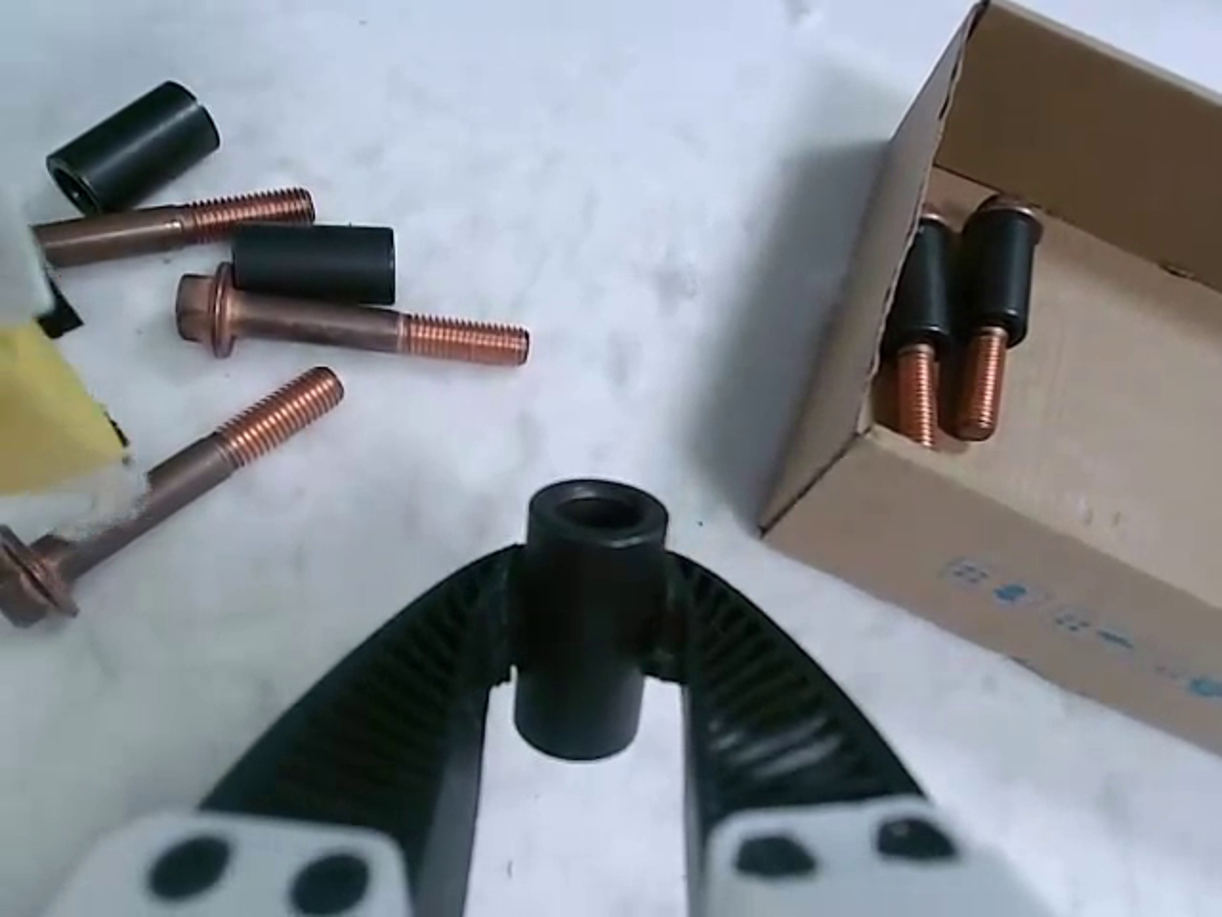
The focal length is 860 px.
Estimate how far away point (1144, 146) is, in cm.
22.9
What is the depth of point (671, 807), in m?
0.162
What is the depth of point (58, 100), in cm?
21.9
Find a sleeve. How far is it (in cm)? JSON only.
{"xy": [592, 612], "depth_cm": 11.8}
